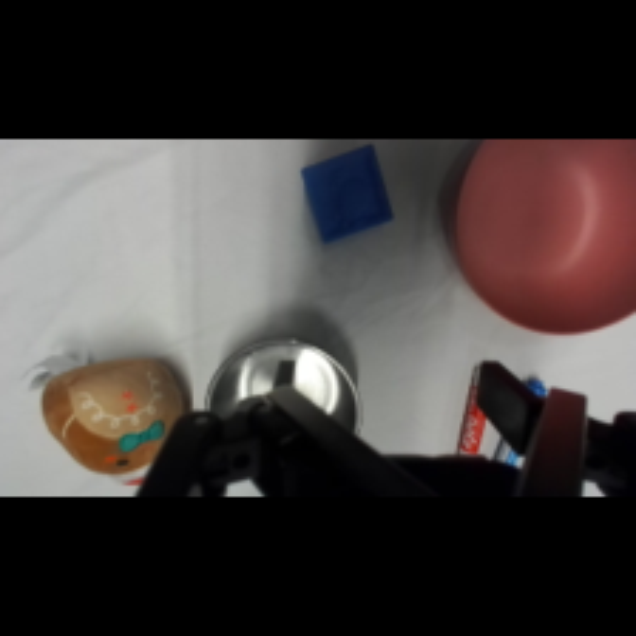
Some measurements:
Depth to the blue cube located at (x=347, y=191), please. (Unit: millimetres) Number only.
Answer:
255
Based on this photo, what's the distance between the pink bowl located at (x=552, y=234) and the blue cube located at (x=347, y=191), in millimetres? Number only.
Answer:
190
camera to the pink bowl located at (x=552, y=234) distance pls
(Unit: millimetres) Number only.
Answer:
302
